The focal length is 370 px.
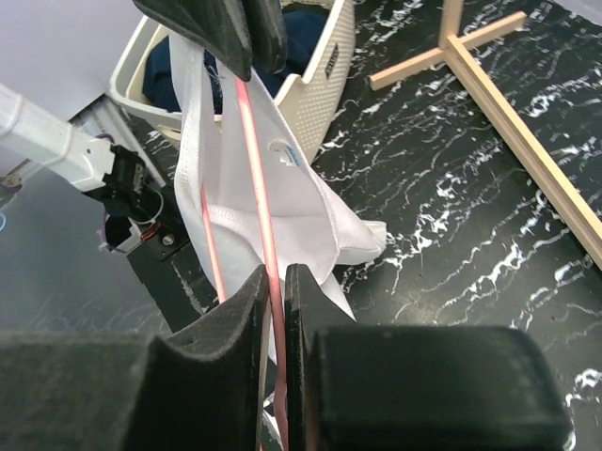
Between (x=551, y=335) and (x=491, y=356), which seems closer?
(x=491, y=356)

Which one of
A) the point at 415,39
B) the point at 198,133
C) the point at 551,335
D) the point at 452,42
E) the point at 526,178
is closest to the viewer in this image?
the point at 198,133

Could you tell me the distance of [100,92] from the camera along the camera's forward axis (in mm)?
765

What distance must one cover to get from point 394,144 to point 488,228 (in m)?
0.19

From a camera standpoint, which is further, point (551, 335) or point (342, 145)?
point (342, 145)

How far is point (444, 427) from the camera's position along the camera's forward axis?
3.5 centimetres

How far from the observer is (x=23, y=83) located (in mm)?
671

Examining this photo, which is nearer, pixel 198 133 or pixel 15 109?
pixel 198 133

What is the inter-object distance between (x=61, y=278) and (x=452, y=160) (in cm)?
67.8

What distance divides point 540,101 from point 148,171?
2.198 ft

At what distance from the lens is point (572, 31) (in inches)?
23.44

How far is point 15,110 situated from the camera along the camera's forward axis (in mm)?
396

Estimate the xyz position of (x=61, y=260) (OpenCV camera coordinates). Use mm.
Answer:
(-426, 56, 650)

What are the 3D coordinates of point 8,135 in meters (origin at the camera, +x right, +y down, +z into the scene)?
(-0.321, -0.102, 0.401)

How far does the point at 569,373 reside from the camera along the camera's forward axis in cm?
42.8

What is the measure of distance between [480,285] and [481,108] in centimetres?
28.0

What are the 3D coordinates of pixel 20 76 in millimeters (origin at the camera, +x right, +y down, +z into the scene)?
(-508, -275, 661)

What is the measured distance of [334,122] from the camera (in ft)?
2.06

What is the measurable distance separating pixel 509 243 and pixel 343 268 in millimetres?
226

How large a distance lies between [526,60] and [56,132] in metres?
0.69

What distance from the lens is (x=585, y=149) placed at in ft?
1.71

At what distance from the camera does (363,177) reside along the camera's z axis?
580 millimetres

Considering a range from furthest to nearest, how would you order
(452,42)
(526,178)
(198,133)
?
(452,42), (526,178), (198,133)
